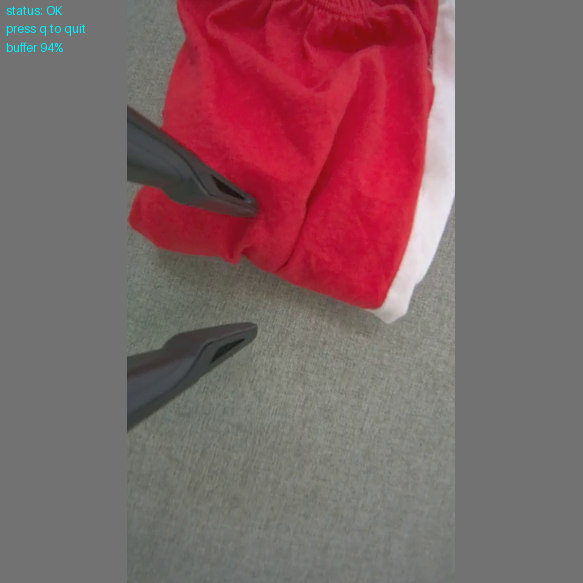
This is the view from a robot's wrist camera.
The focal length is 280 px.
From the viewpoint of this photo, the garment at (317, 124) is 116 millimetres away.
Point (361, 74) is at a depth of 122 millimetres.
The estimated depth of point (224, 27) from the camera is 122 millimetres.
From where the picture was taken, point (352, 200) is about 122 millimetres away.
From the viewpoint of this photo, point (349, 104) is 123 millimetres away.
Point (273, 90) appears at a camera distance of 117 millimetres.
